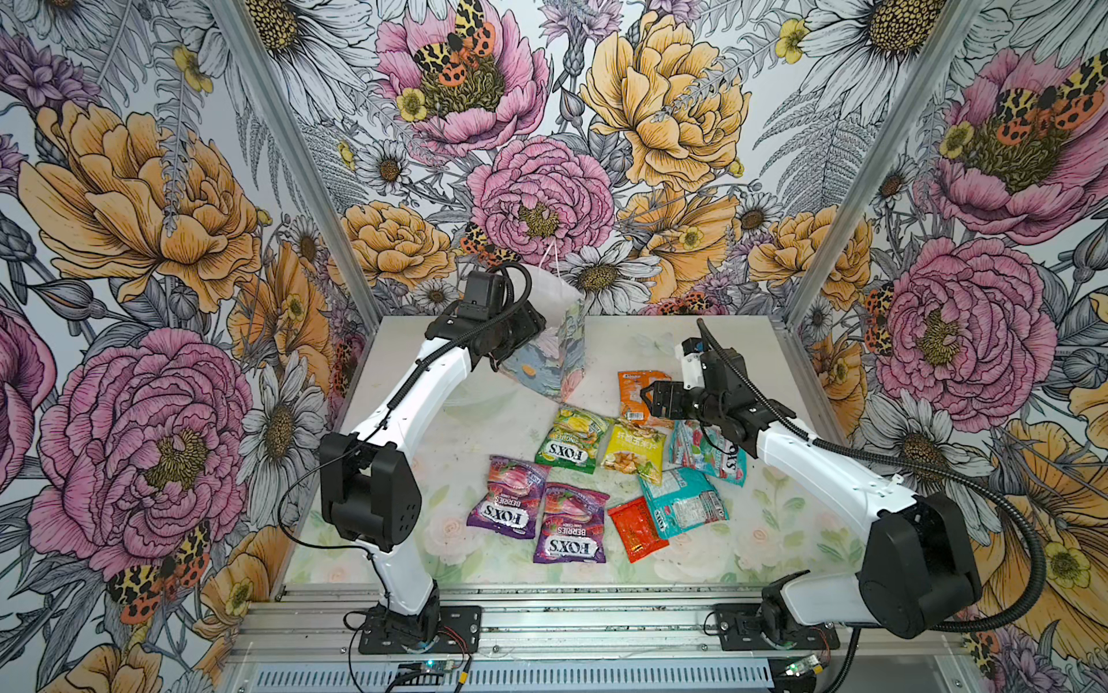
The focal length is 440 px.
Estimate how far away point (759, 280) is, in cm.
118.7
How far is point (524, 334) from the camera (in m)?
0.776
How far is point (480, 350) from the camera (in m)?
0.628
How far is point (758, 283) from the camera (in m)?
1.199
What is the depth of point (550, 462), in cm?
95.2
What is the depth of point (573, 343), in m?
0.979
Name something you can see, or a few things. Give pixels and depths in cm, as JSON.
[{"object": "yellow snack packet", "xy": [633, 449], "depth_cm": 94.3}, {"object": "green Fox's candy bag", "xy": [573, 443], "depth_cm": 95.4}]
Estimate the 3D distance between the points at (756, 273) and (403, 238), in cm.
91.4
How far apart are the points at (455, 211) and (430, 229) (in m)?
0.085
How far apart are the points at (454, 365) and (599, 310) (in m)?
0.746
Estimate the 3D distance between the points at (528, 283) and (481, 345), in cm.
14.2
